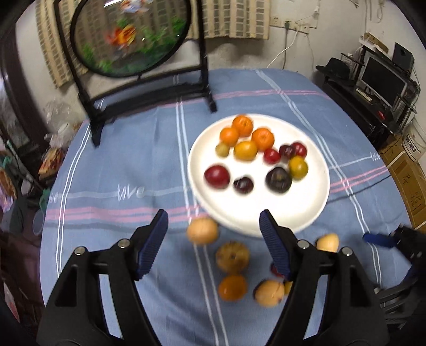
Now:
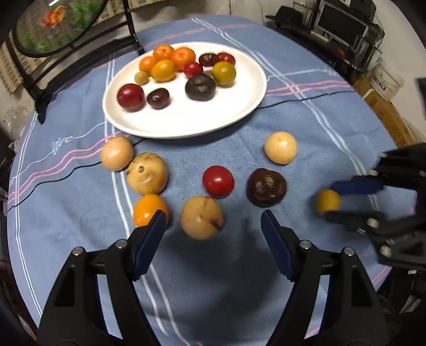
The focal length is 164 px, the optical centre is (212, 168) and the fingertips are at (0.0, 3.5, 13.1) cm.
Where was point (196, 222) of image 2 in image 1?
[269, 299]
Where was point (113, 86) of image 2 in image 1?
[195, 153]
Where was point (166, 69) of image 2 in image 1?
[249, 152]
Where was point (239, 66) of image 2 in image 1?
[308, 158]
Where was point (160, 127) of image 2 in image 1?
[244, 217]
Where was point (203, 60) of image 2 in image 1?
[283, 152]
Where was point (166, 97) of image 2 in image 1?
[251, 186]
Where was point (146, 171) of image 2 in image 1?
[237, 259]
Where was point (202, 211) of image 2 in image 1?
[275, 292]
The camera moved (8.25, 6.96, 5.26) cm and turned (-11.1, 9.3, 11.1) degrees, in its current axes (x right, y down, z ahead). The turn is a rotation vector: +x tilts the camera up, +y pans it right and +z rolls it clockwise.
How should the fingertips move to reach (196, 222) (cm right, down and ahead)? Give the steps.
Match in image 1: (269, 299)
Lens distortion: too large to triangulate
Estimated depth ≈ 13.3 cm
Right of the camera ≈ -1.4 cm
Down from the camera ≈ 4.6 cm
Offset = (right, down, depth) - fingertips = (-1.4, 4.6, 13.3) - (0.0, 3.5, 13.1) = (-1.4, 1.1, 0.2) cm
Between the fingers? maybe
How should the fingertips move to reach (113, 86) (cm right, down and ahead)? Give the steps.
Match in image 1: (195, 153)
Lens distortion: too large to triangulate
Estimated depth ≈ 21.4 cm
Right of the camera ≈ -16.7 cm
Down from the camera ≈ -13.9 cm
Offset = (right, down, depth) - fingertips = (-16.7, -13.9, 21.4) - (0.0, 3.5, 13.1) = (-16.7, -17.4, 8.3) cm
Between the fingers? no
